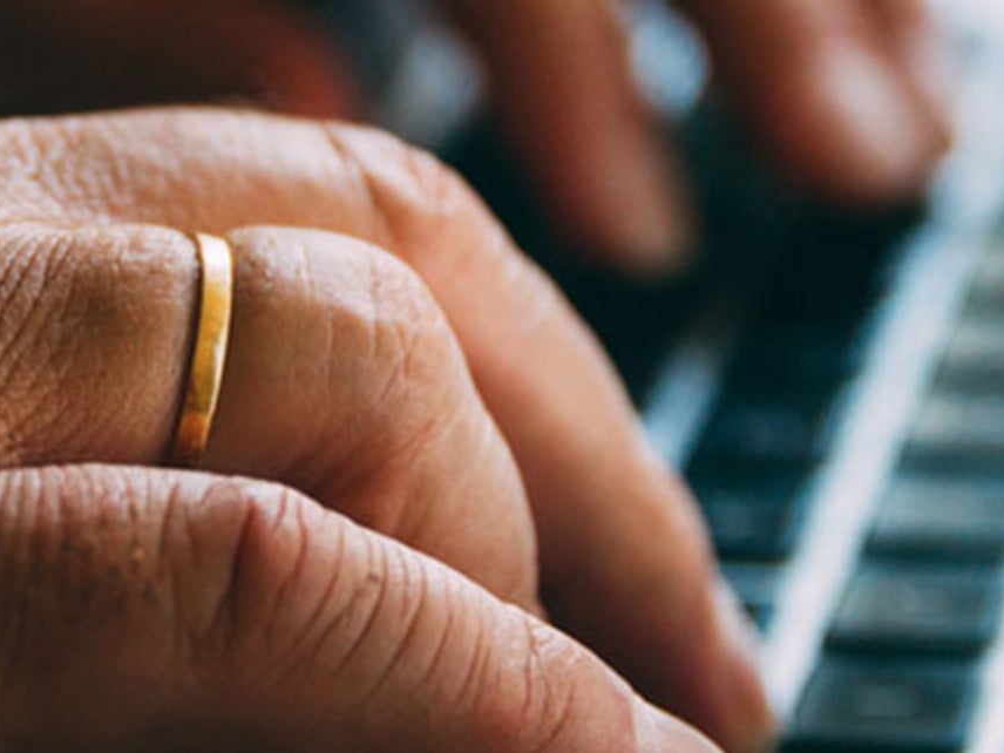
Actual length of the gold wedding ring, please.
about 1.8 cm
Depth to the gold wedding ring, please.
about 28.2 cm
